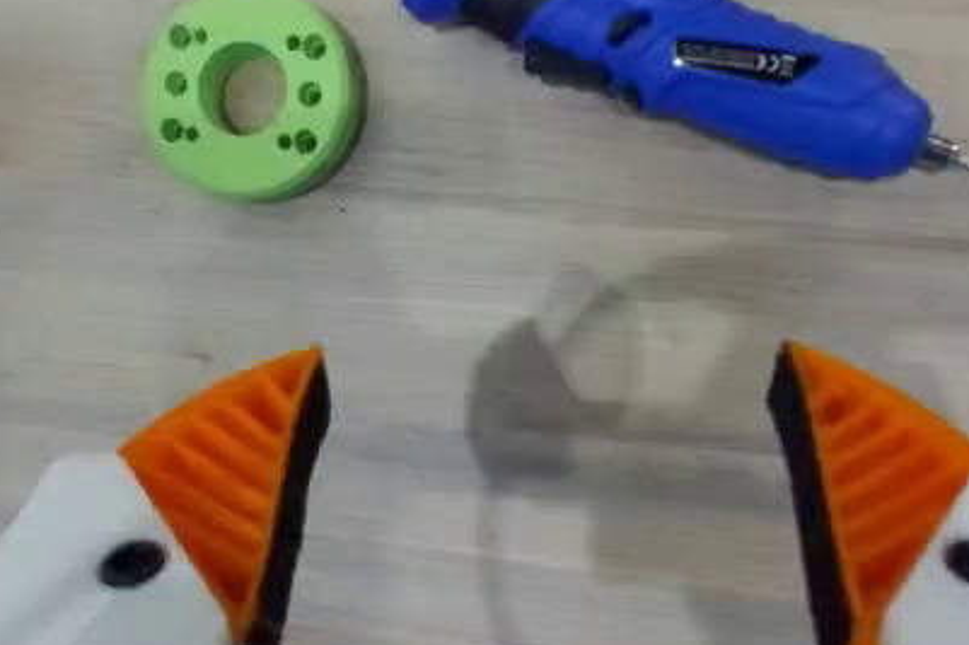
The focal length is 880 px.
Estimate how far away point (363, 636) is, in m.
0.38
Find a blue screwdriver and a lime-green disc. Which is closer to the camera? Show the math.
Blue screwdriver: pixel (631, 30), depth ≈ 32.4 cm
Lime-green disc: pixel (245, 22), depth ≈ 35.9 cm
Comparison: 32.4 < 35.9
Answer: blue screwdriver
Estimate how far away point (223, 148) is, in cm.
36.2
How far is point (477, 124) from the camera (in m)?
0.37
